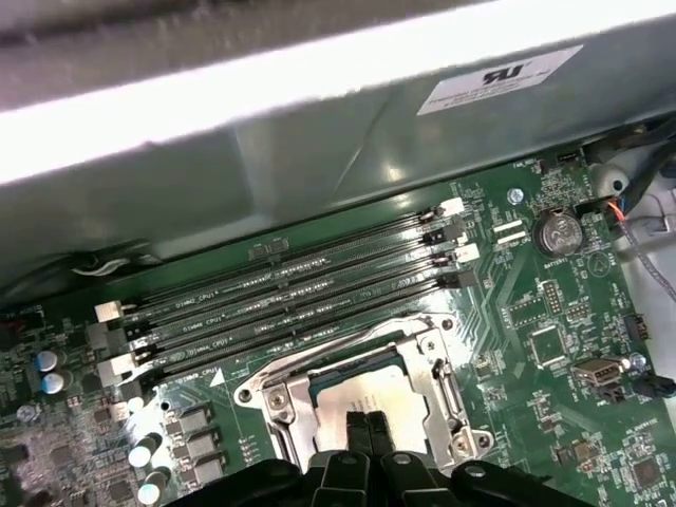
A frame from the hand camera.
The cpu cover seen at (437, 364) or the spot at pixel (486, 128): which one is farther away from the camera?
The cpu cover seen at (437, 364) lies farther out.
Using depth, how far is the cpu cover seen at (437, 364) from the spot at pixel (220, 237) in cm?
Just about 10.8 cm.
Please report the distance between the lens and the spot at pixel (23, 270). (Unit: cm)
I'd say 12.5 cm.
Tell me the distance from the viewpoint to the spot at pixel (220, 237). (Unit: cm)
Maybe 17.5 cm.
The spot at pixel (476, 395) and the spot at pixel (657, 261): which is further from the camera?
I'd go with the spot at pixel (657, 261).
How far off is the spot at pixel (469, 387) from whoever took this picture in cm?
The camera is 19.0 cm from the spot at pixel (469, 387).
